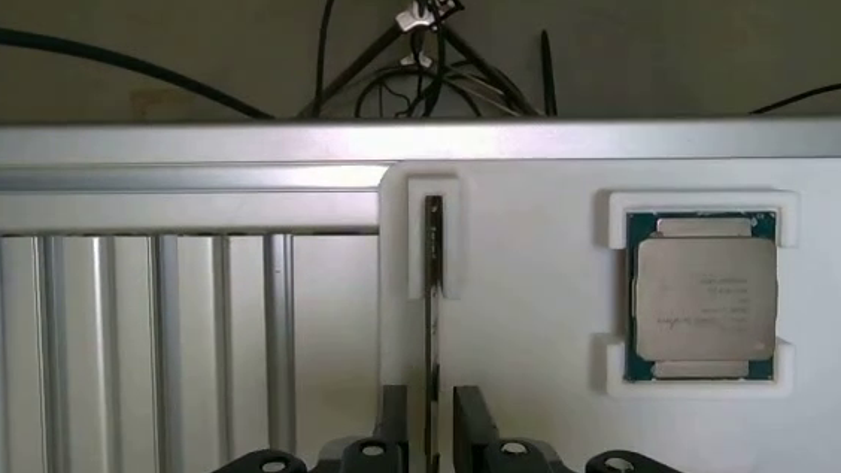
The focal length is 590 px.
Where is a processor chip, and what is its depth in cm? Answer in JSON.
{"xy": [703, 270], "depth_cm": 17.6}
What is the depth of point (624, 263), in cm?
18.9
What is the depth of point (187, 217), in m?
0.200
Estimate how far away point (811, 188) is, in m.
0.188
